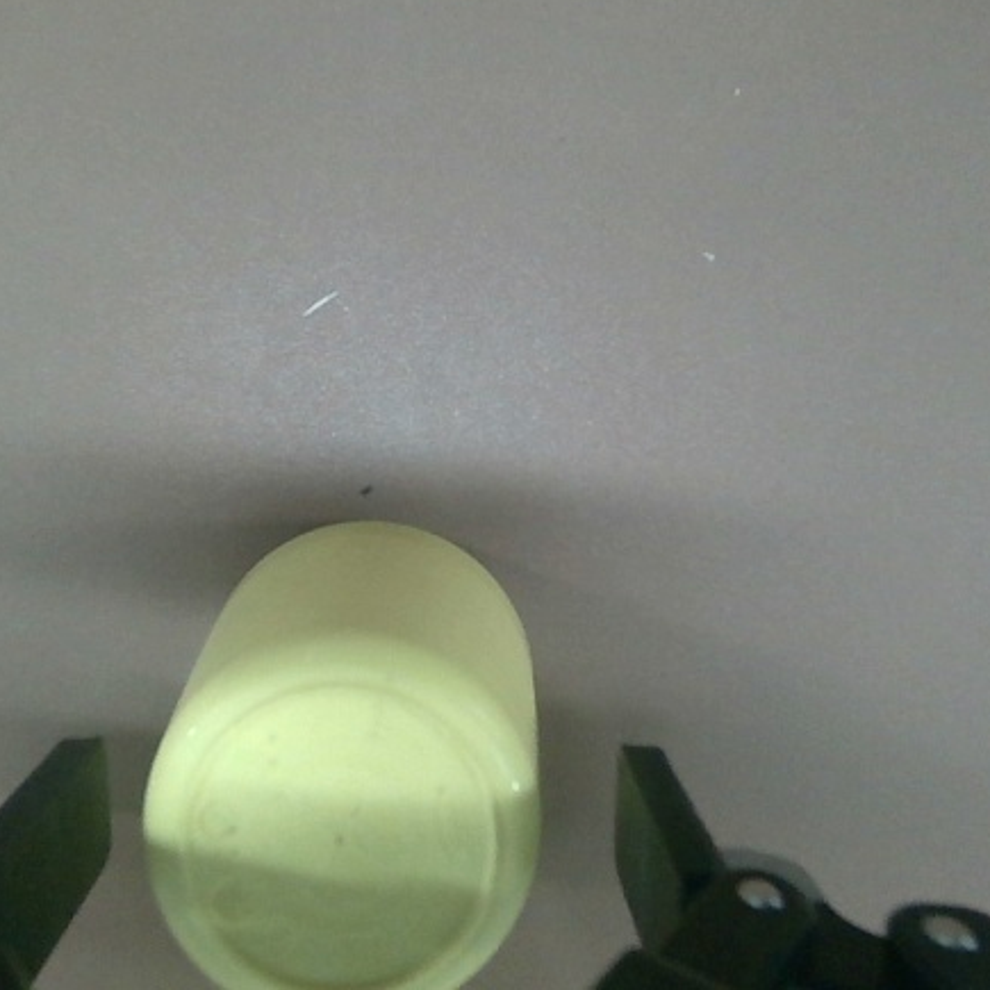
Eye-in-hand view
the yellow cup range from camera: 120 millimetres
sideways move to the yellow cup: left by 1 millimetre
